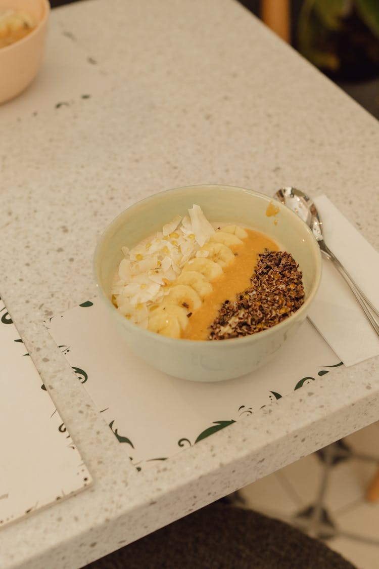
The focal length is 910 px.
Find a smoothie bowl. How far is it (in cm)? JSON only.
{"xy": [208, 279], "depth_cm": 62.3}
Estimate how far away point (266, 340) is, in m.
0.571
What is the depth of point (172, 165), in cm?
78.9
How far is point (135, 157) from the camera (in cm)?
80.3
